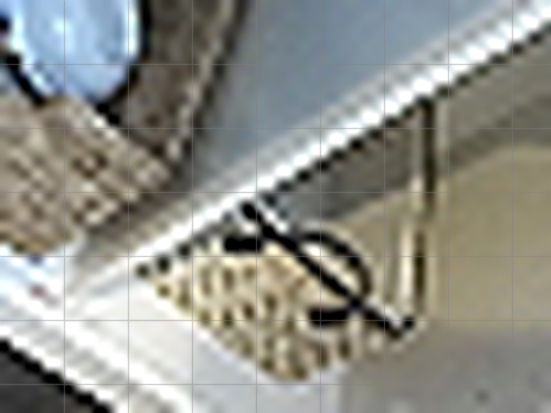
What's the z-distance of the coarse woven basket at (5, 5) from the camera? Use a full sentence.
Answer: As far as I can tell, the coarse woven basket at (5, 5) is 36.9 inches from the camera.
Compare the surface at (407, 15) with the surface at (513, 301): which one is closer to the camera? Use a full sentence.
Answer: Looking at the surface at (407, 15) and the surface at (513, 301), what sits nearer the lens is the surface at (407, 15).
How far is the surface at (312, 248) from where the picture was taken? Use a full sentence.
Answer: The distance from the camera to the surface at (312, 248) comes out to 41.0 inches.
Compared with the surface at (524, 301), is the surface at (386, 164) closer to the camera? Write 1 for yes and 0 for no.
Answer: 0
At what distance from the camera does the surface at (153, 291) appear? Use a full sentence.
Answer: From where the picture was taken, the surface at (153, 291) is about 41.5 inches away.
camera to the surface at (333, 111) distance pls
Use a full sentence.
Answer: The surface at (333, 111) appears at a camera distance of 29.1 inches.
